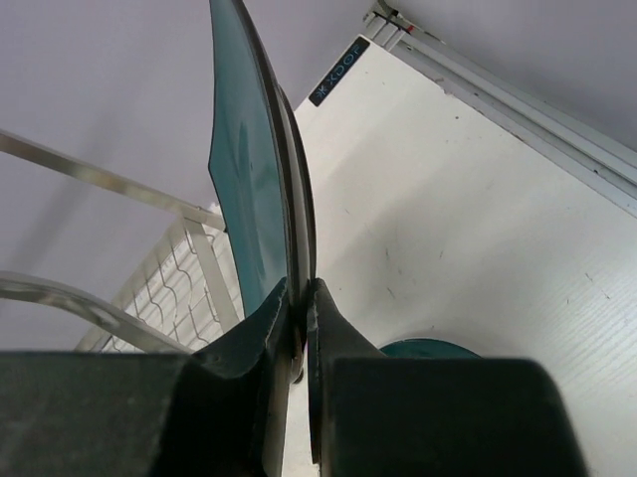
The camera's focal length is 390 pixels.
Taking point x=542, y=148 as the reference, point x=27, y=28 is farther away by 0.06 m.
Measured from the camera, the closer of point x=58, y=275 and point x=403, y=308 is point x=403, y=308.
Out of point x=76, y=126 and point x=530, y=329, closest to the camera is point x=530, y=329.
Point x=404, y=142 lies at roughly 0.44 m from the camera.
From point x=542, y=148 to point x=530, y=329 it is 0.16 m.
